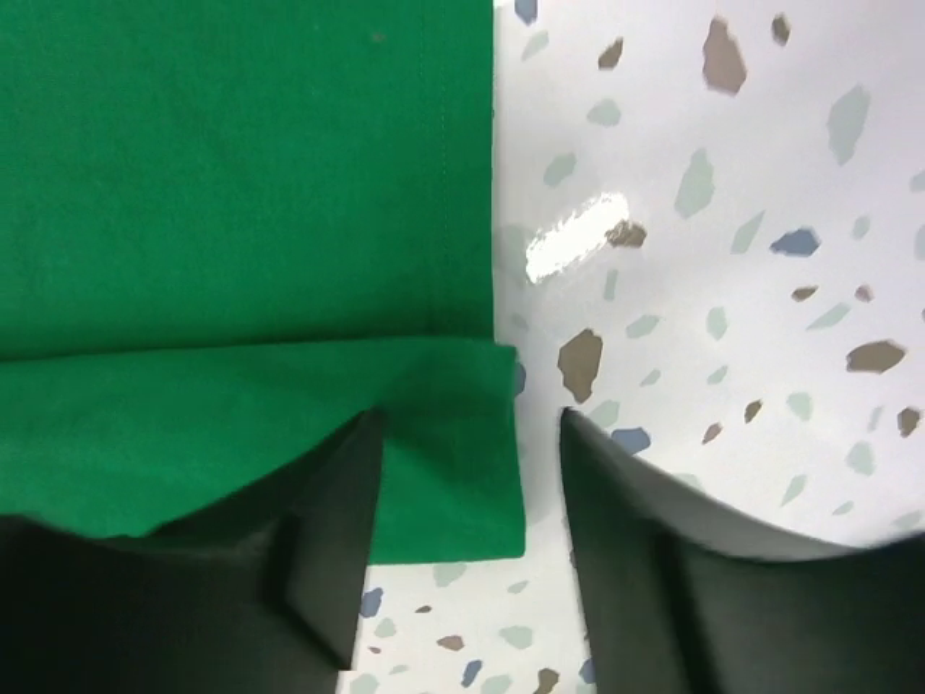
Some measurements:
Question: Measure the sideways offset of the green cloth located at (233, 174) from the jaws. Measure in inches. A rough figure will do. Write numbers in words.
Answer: left: three inches

